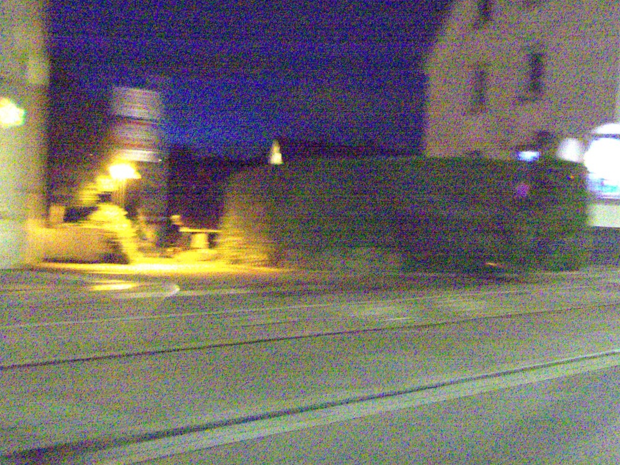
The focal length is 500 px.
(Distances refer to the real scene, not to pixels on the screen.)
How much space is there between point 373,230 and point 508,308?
17.2 feet

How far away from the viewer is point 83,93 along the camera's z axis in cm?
2286

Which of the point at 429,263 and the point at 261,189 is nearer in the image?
the point at 429,263

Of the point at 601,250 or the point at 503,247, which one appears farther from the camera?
the point at 601,250

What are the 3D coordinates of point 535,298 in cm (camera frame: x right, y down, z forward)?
(388, 110, 817)

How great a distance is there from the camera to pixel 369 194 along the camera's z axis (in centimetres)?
1231

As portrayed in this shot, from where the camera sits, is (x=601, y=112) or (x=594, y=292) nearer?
(x=594, y=292)

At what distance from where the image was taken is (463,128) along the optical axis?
18613 millimetres

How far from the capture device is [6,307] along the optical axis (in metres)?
6.82

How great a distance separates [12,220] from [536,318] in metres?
10.9

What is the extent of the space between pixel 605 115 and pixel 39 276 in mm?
13985

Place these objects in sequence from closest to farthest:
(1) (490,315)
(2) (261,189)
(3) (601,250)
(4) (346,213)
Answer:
(1) (490,315)
(4) (346,213)
(3) (601,250)
(2) (261,189)

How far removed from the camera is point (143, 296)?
7.66 meters

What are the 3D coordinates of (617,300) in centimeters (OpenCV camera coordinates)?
(546, 118, 824)

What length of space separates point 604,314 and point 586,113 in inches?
343

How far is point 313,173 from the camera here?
43.6 ft

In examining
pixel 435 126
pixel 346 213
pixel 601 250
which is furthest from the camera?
pixel 435 126

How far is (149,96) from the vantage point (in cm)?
1321

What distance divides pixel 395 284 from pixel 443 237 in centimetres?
249

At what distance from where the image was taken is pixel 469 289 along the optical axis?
8.94 m

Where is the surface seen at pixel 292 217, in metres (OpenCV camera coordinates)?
(-0.45, -0.41, 14.10)

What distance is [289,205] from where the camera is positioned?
46.4 ft

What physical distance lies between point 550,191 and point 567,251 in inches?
65.3
